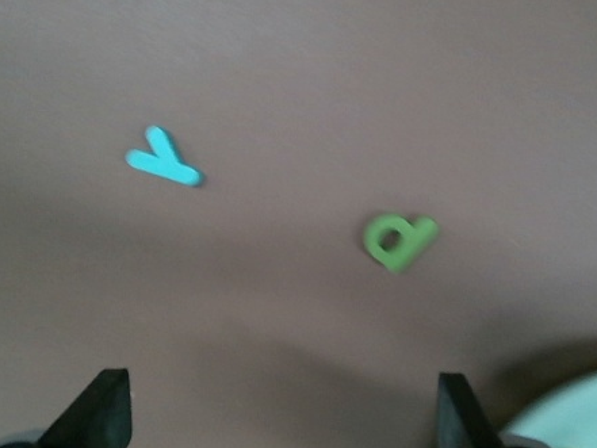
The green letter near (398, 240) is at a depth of 257 millimeters.
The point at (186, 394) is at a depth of 282 millimeters.
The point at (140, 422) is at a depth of 287 millimeters.
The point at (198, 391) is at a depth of 282 millimeters.
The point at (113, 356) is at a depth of 282 millimeters.
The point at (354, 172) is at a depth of 255 millimeters.
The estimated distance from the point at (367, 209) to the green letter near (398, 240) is 22 millimeters.
